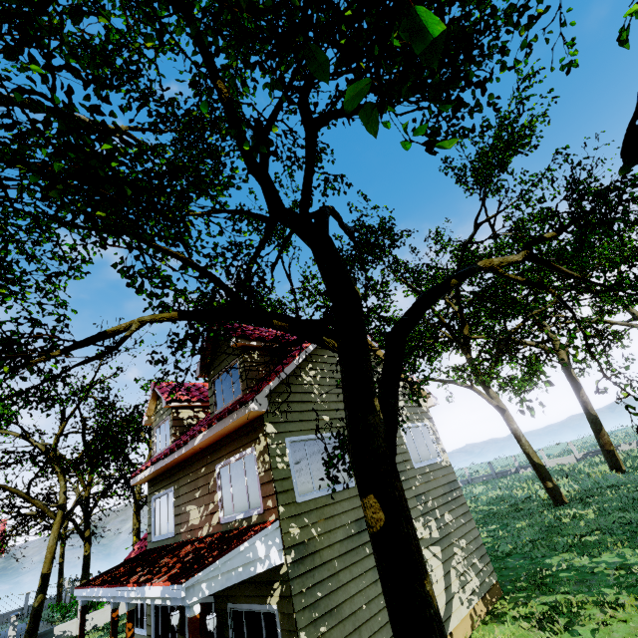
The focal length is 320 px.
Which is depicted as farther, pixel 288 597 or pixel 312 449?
pixel 312 449

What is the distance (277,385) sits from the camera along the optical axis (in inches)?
329

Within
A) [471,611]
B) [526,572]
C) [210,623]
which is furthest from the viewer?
[526,572]

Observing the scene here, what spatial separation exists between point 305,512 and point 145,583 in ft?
10.6

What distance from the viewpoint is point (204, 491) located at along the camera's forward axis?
8.97 metres

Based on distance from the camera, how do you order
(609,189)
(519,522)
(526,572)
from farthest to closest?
(519,522)
(526,572)
(609,189)

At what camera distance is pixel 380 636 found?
676cm

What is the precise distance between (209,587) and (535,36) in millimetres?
19358

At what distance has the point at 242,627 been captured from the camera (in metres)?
6.95

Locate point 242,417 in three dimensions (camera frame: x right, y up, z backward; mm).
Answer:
(-1773, -2283, -7418)

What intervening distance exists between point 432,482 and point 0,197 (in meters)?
15.8

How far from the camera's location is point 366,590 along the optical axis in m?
7.09

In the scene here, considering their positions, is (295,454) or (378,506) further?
(295,454)

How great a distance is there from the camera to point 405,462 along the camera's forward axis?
404 inches

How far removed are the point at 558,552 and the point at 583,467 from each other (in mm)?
22203

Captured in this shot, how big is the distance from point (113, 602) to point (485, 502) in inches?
1095

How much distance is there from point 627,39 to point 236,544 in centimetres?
1248

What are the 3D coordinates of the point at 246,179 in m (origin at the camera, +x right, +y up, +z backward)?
(-1.98, 3.81, -8.73)

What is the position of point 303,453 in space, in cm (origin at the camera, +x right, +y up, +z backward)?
(-38, -332, -789)

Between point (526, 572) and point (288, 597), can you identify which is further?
point (526, 572)

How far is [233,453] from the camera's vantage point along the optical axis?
27.0 ft

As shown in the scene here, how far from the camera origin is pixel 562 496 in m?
19.0

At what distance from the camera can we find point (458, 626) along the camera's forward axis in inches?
327
